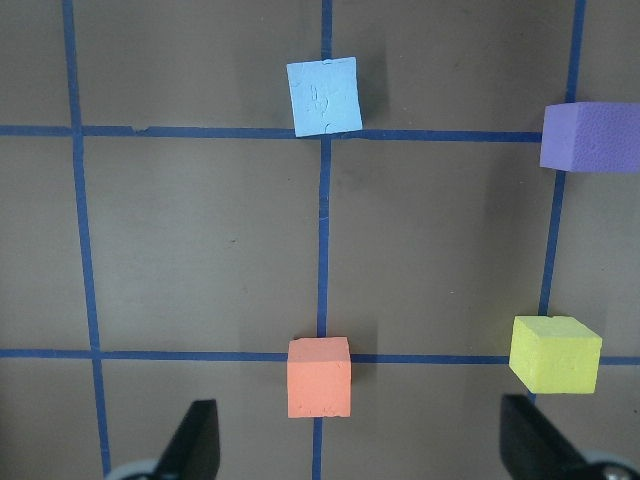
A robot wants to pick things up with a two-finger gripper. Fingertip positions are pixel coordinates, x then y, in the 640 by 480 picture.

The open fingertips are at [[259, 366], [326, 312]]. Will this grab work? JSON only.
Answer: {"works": false, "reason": "slips"}

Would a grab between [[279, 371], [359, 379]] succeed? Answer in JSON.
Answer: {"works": true}

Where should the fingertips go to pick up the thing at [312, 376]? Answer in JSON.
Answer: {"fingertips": [[279, 375], [359, 374]]}

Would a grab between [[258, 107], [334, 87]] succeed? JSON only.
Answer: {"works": false, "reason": "finger_hits_object"}

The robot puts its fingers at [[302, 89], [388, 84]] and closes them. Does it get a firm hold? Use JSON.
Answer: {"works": false, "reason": "finger_hits_object"}

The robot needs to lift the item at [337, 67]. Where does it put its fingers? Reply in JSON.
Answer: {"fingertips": [[281, 105], [367, 95]]}

